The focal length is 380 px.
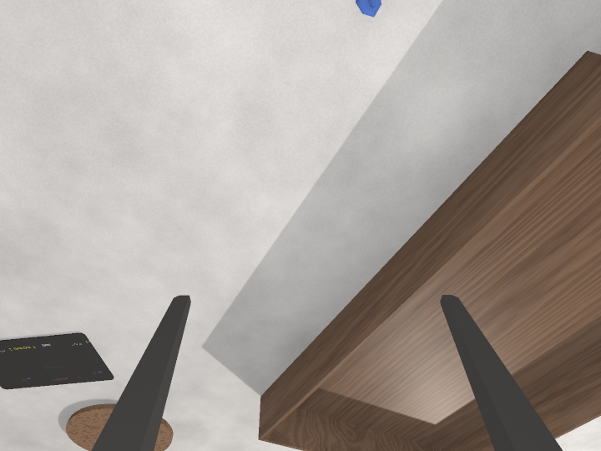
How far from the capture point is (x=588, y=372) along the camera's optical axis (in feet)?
0.934

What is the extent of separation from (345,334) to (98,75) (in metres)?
0.186

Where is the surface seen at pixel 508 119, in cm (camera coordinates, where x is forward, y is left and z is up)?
(17.3, -9.6, 4.9)

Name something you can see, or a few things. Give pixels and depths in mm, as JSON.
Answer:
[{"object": "card", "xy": [50, 362], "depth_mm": 265}, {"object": "tray", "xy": [497, 281], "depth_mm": 230}]

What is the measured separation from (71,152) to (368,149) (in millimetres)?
140

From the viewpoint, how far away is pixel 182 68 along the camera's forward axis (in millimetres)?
156

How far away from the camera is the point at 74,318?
0.793 feet

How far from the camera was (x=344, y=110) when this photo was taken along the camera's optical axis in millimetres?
169

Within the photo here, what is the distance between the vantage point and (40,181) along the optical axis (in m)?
0.184

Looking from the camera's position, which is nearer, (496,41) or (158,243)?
(496,41)

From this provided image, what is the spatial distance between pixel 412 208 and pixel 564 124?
0.075 metres

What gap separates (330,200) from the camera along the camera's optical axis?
19.6 cm

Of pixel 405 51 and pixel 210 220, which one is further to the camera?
pixel 210 220

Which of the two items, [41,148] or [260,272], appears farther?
[260,272]

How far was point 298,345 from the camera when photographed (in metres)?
0.265

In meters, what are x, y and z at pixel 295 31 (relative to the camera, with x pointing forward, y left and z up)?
(0.149, 0.002, 0.077)

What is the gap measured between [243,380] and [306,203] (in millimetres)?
166

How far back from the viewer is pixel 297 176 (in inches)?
7.37
